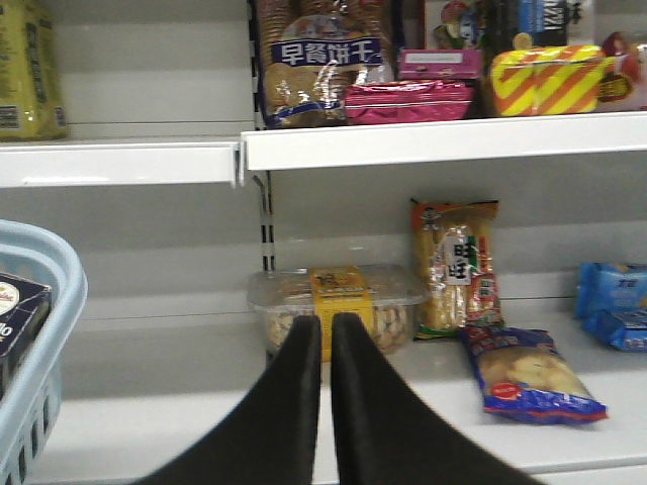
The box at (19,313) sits 27.5 centimetres from the camera.
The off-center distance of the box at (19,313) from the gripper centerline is 16.3 centimetres left.
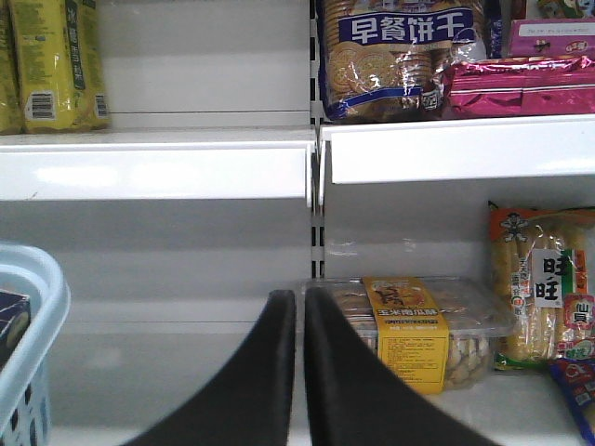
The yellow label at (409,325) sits 47.3 centimetres from the camera.
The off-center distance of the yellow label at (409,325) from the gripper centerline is 11.9 centimetres right.
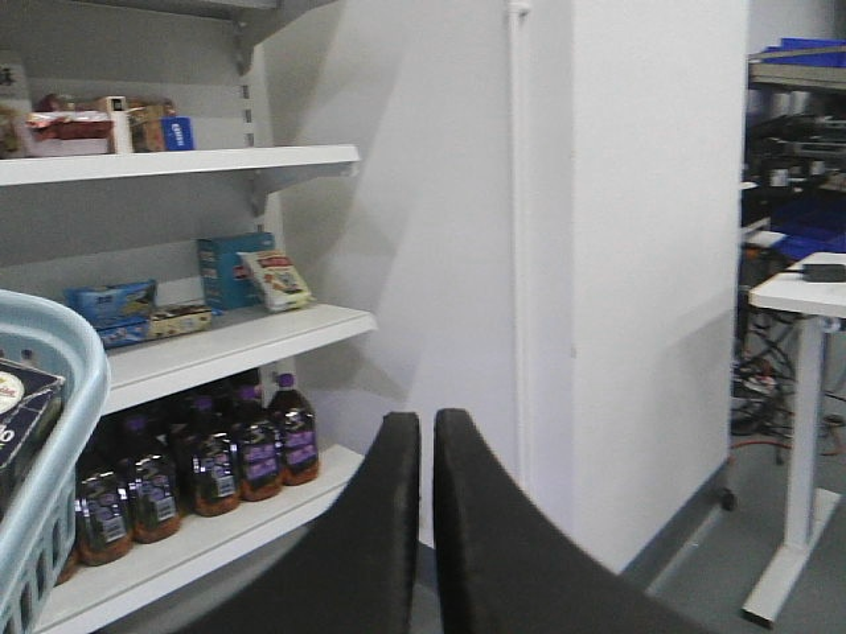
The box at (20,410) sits 25.5 centimetres from the camera.
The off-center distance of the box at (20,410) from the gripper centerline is 15.3 centimetres left.
